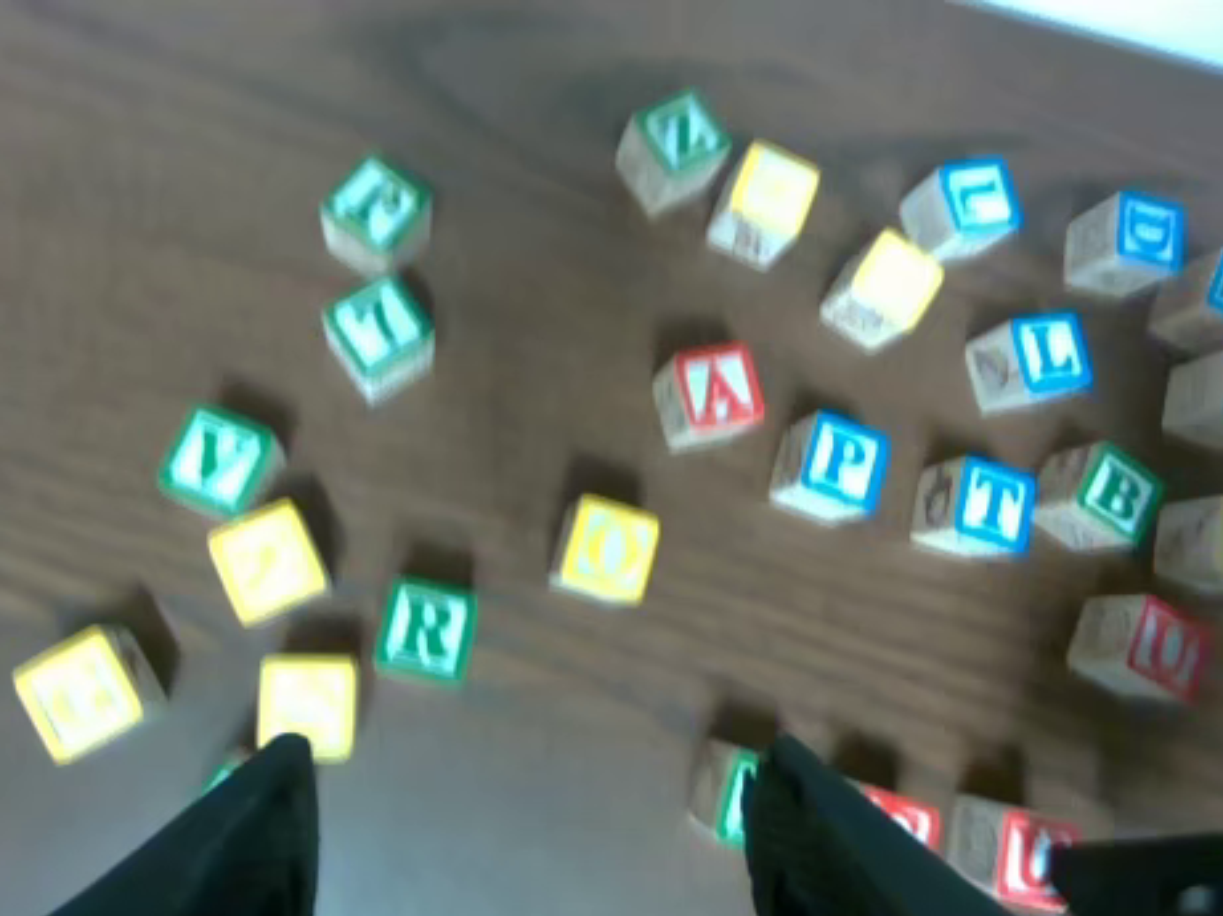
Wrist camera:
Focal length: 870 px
Question: Measured horizontally, which is nearer the left border of the photo: the yellow block at 263,548 or the yellow-edged block at 606,558?
Answer: the yellow block

Question: Quick one: tapping the yellow-edged block at 606,558 to move it nearer the yellow block at 263,548. right or left side, as seen in the image?
Answer: right

